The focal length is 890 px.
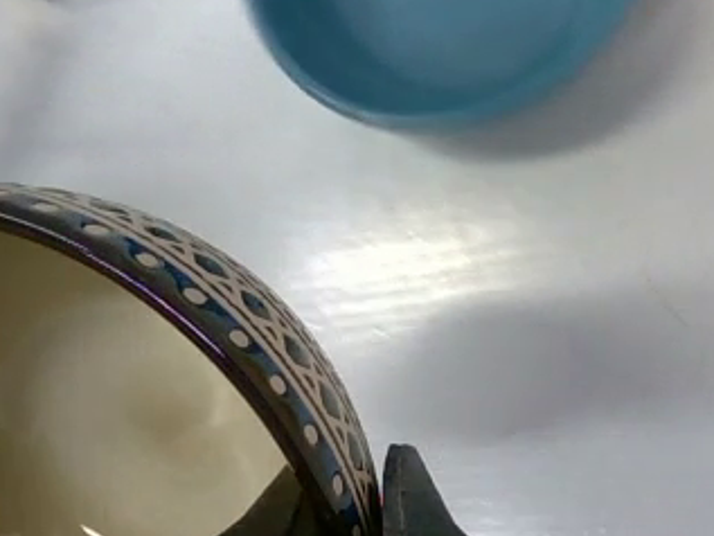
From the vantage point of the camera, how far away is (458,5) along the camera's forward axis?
28.0 centimetres

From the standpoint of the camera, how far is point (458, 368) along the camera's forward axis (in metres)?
0.28

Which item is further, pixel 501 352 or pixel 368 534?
pixel 501 352

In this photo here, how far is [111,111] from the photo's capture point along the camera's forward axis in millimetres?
329

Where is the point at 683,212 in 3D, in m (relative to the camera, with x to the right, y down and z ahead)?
(0.096, -0.016, 0.259)

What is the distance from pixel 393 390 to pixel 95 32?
0.560 ft

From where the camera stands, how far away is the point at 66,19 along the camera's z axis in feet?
1.11

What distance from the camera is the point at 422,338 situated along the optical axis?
0.931ft

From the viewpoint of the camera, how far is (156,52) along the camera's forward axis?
324mm

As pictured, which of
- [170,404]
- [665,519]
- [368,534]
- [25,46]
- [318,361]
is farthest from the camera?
[25,46]

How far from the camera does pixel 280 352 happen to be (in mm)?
115

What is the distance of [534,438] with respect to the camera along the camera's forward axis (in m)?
0.27

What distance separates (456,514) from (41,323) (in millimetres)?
160

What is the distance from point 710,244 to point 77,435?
183 mm

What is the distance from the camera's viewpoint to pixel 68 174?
1.097 feet

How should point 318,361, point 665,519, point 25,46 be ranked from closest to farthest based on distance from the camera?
point 318,361
point 665,519
point 25,46

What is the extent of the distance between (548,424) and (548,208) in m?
0.07

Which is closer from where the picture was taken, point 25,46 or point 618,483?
point 618,483

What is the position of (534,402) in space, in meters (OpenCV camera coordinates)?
(0.055, 0.042, 0.270)

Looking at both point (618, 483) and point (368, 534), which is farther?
point (618, 483)

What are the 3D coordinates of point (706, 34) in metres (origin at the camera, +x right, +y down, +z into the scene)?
(0.102, -0.067, 0.260)

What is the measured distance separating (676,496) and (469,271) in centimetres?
9.3

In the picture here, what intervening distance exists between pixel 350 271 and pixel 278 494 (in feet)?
0.60
